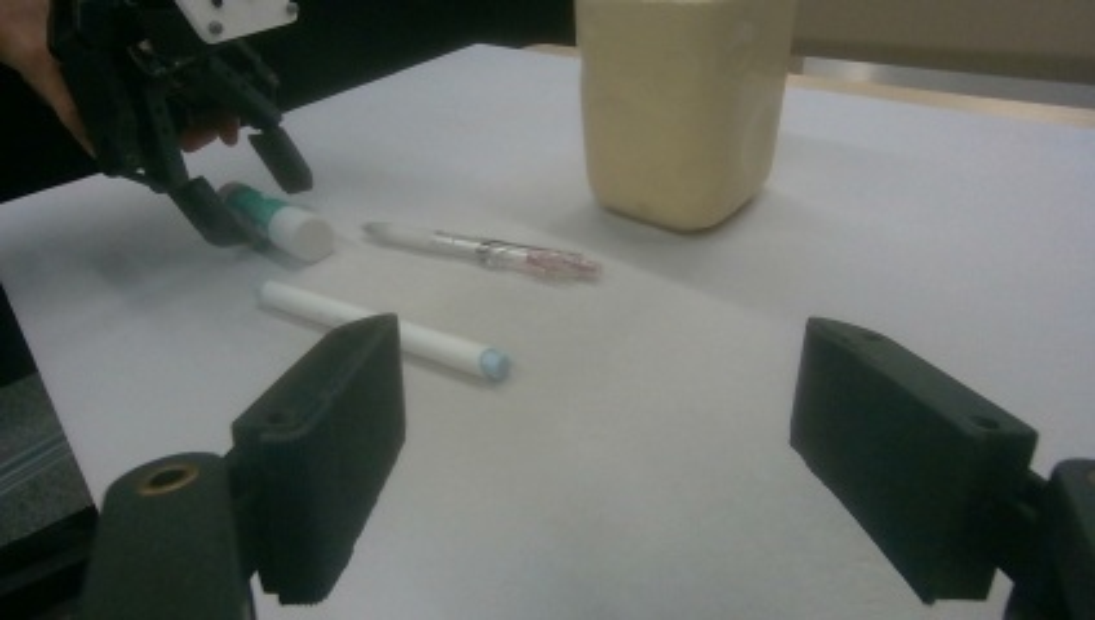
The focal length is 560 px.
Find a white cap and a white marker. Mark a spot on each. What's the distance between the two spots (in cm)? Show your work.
White cap: at (303, 233), depth ≈ 30.3 cm
White marker: at (453, 352), depth ≈ 22.8 cm
Gap in the image plane ≈ 11.0 cm
Depth gap = 30.3 - 22.8 = 7.5 cm
Total distance = √(gap in the image plane² + depth gap²) = √(11.0² + 7.5²) = 13.3 cm
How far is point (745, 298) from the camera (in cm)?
24.9
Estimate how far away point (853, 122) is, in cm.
38.5
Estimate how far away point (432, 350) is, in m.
0.233
